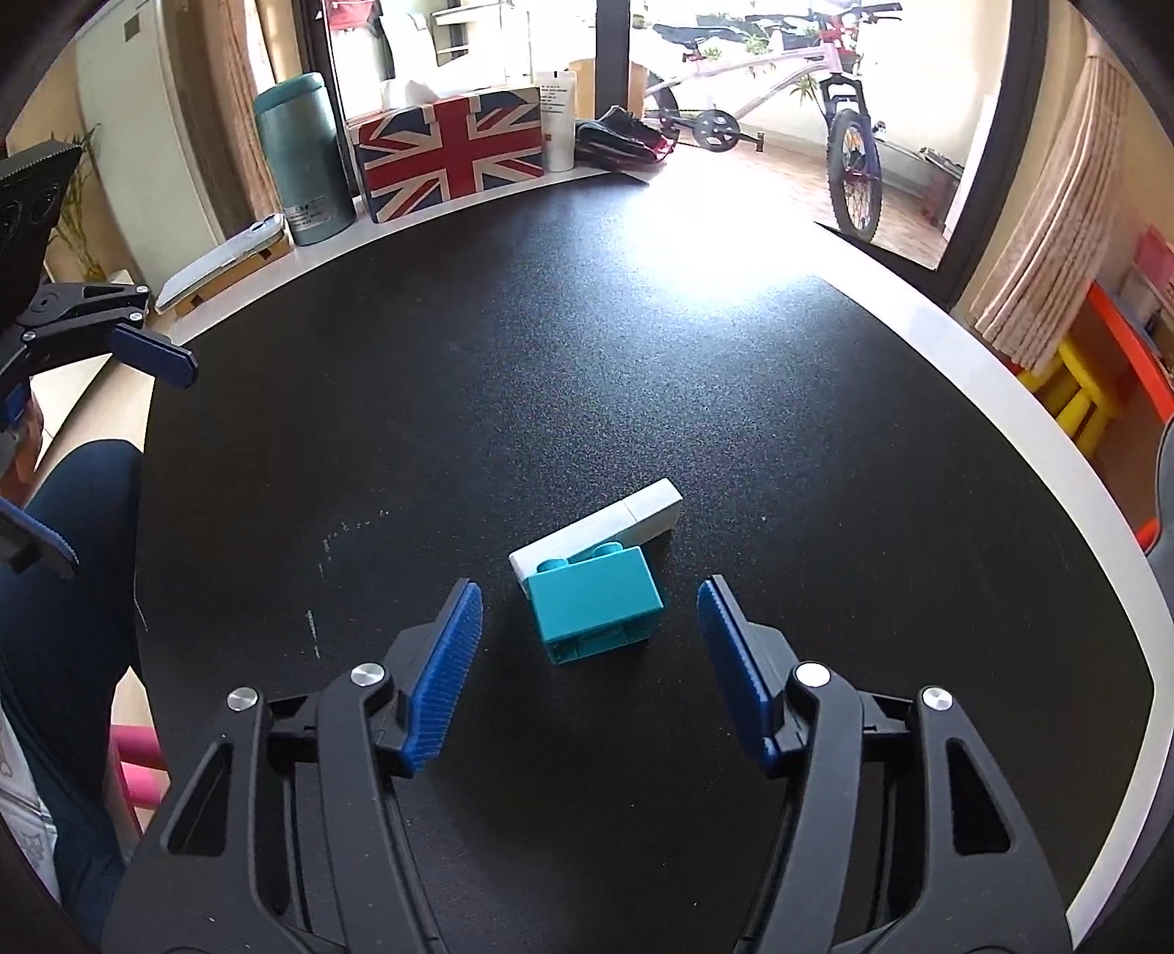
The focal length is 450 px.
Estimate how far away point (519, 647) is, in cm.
13.3
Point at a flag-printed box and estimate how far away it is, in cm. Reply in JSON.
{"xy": [456, 150], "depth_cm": 29.8}
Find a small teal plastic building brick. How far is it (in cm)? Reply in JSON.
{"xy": [594, 605], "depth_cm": 10.9}
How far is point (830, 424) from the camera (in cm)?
18.5
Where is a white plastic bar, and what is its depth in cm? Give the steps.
Pixel: (599, 531)
Opposite edges: (516, 578), (682, 497)
Size in pixels = sqrt((682 - 516)^2 + (578 - 497)^2) = 185 px
True size ≈ 5.7 cm
Depth = focal length * true size / size in pixels = 450 * 5.7 / 185 = 13.9 cm
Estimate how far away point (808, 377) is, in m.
0.202
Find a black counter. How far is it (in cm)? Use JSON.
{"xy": [660, 352], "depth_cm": 20.9}
